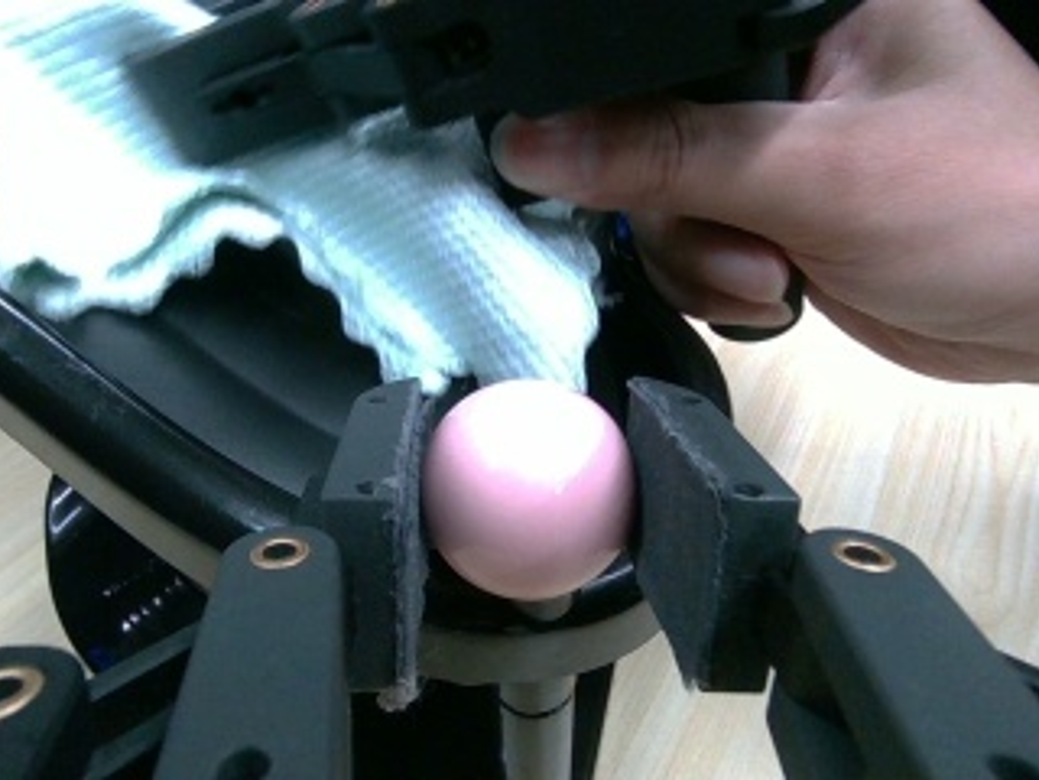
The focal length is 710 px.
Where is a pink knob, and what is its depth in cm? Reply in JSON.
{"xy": [527, 485], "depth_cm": 8.0}
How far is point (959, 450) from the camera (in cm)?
27.9
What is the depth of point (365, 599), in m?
0.07
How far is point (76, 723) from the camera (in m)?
0.05
